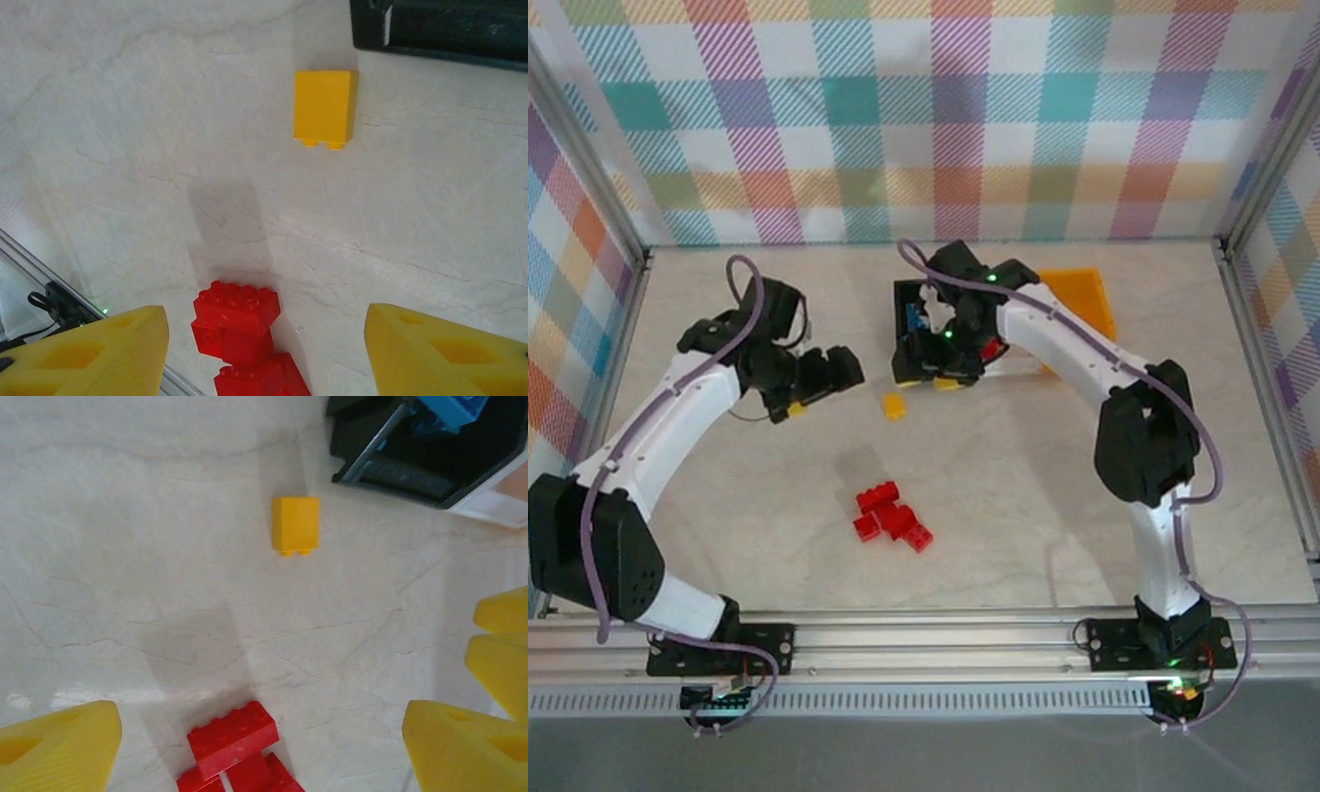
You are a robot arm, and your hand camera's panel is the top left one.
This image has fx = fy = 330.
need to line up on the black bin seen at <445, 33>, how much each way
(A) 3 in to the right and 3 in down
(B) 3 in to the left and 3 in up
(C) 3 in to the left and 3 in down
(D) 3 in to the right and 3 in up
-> D
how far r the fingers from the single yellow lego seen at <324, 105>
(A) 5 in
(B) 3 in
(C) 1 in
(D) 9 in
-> A
